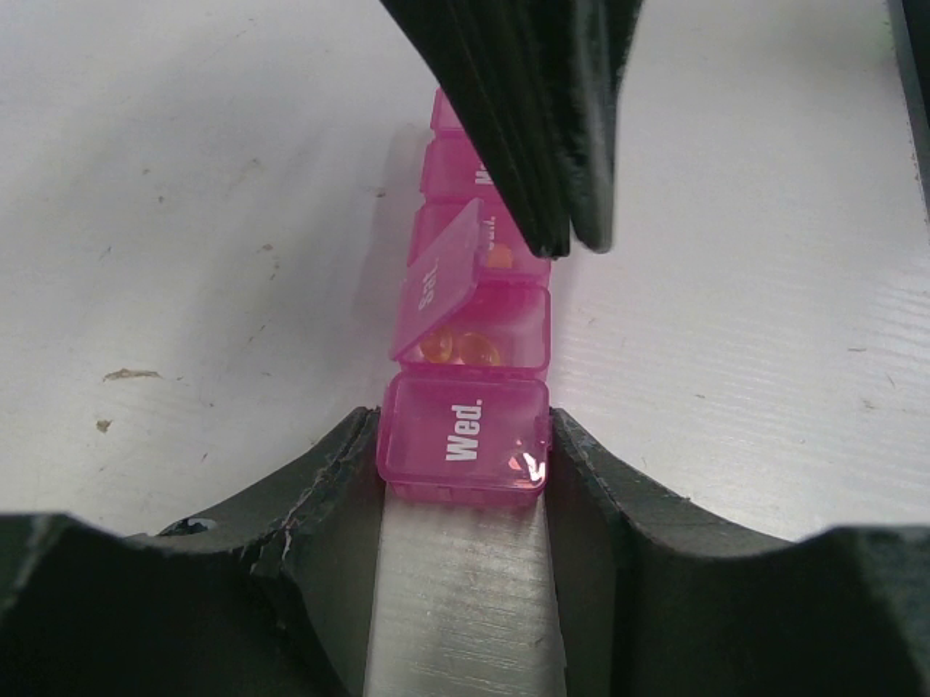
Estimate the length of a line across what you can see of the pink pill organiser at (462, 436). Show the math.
True size ~ 3.9 cm
Opposite edges: (401, 294), (550, 310)
Size in the image = sqrt((550 - 401)**2 + (310 - 294)**2) = 150 px
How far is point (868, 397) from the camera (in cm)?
16.0
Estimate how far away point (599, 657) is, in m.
0.08
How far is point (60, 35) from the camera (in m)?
0.25
